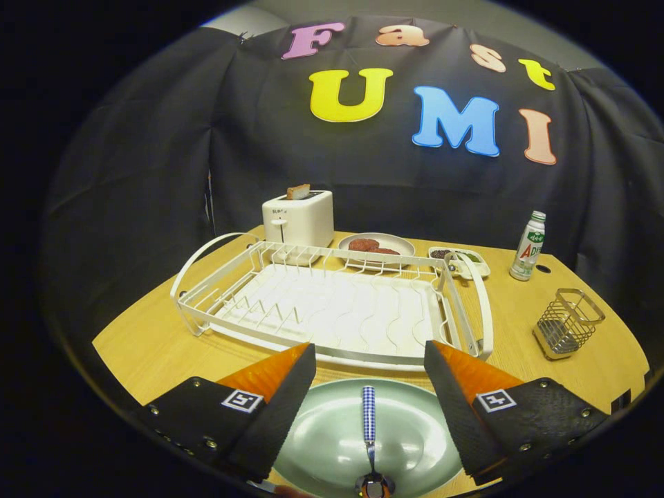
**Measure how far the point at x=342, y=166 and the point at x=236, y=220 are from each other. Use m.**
Approximately 0.498 m.

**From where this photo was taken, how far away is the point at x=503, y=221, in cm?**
Approximately 69.1 cm.

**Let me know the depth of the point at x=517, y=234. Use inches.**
Approximately 27.1 in.

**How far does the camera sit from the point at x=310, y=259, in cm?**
Approximately 48.7 cm.

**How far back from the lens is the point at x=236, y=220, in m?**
Approximately 0.895 m.

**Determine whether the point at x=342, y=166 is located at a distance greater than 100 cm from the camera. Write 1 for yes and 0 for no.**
0

